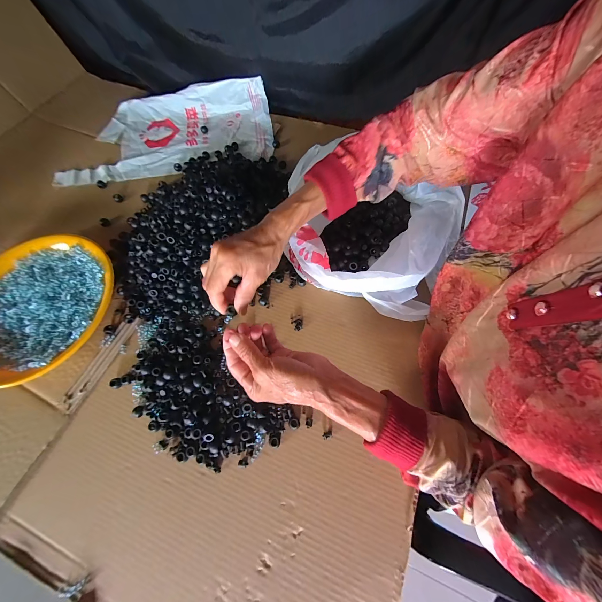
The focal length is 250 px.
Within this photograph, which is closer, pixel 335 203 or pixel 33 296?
pixel 335 203

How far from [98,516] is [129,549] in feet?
0.185

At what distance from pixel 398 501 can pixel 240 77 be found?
0.824 metres

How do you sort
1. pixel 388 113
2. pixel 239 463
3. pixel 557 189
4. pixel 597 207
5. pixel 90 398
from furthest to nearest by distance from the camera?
pixel 90 398
pixel 239 463
pixel 388 113
pixel 557 189
pixel 597 207

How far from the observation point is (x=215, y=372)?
36.4 centimetres

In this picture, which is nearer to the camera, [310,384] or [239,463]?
[310,384]

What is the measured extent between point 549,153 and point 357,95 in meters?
0.447

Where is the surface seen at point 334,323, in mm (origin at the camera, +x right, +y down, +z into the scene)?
(53, 35, 394)

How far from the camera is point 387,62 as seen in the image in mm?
463

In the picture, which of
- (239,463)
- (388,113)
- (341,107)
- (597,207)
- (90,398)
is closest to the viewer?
(597,207)

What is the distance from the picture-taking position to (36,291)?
410mm

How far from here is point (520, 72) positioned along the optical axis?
0.650ft

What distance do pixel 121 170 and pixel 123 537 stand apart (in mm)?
632

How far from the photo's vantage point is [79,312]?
390 mm

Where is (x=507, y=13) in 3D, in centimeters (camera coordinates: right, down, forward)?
(29.5, -41.2, 36.2)

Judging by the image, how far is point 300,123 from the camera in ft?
1.935

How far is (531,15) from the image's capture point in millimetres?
354

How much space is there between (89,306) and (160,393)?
0.185 m

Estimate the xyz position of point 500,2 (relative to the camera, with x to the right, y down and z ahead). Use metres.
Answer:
(0.282, -0.421, 0.357)

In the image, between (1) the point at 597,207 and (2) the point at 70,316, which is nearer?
(1) the point at 597,207

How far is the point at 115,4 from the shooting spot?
530mm

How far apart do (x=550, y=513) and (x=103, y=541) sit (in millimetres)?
444

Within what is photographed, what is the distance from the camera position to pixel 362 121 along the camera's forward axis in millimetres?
546
